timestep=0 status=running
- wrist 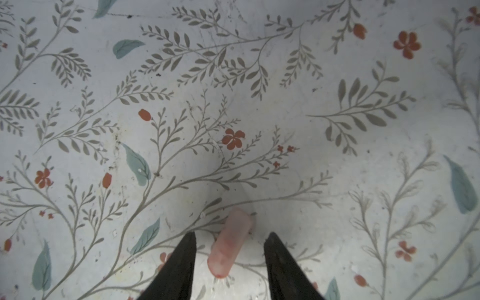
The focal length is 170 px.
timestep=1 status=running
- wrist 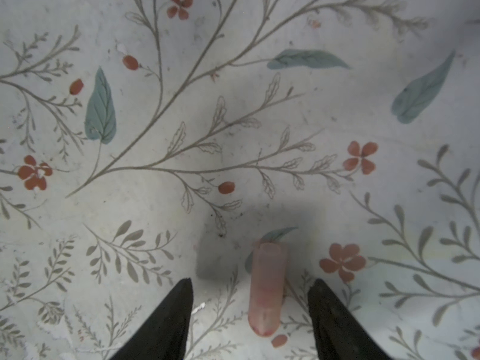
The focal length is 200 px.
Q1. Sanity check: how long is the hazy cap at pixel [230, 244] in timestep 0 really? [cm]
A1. approximately 4.4cm

